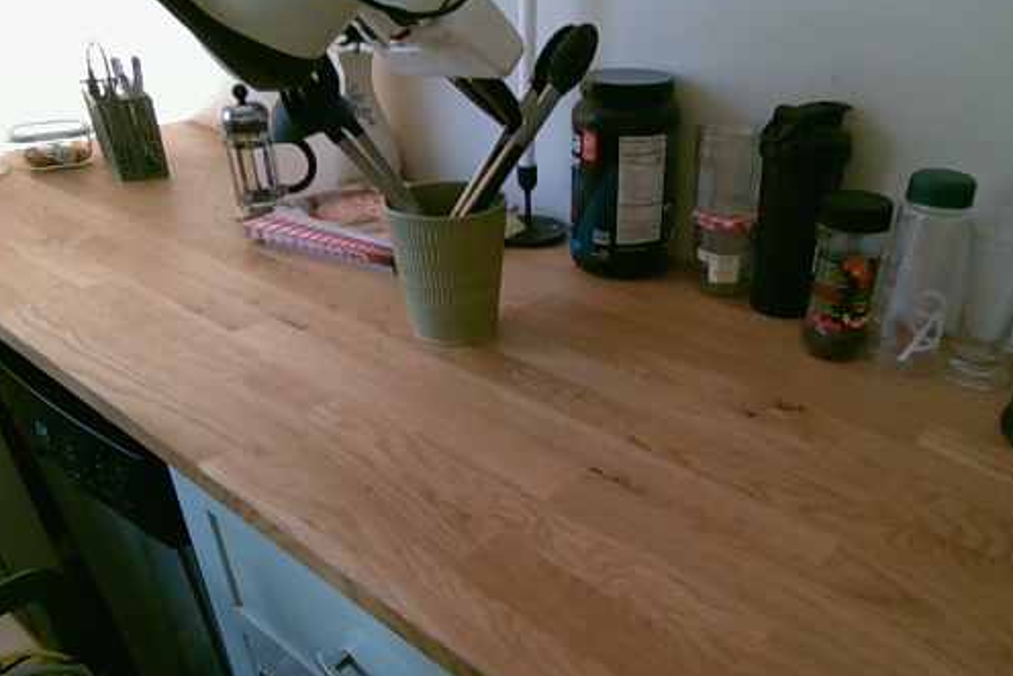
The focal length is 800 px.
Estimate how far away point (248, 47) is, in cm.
57.2
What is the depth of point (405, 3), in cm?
65.3
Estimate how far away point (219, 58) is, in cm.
57.8
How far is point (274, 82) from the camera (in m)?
0.598
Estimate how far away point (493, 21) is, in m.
0.677
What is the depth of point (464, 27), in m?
0.666
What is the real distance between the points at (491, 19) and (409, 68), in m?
0.161
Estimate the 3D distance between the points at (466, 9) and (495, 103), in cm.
13.5
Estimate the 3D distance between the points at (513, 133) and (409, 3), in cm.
20.3
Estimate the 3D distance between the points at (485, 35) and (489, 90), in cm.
10.8
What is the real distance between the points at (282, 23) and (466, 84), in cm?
23.7
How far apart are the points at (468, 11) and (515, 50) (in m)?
0.052
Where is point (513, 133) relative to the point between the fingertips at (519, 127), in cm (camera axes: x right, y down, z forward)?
-0.6, 0.8, -0.6
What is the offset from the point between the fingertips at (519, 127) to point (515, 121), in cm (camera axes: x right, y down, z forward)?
-0.3, 0.0, -1.7
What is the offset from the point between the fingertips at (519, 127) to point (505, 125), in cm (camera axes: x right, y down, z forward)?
-1.4, 0.3, -1.5
